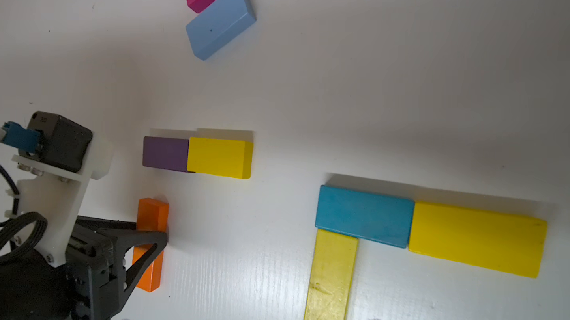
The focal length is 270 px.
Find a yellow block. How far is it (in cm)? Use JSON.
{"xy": [489, 239], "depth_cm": 14.9}
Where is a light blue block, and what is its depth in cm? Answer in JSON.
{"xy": [226, 18], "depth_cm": 22.0}
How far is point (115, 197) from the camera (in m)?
0.307
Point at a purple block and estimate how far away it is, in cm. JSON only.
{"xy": [165, 151], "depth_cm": 25.8}
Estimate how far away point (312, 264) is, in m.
0.198
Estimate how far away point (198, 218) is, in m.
0.255
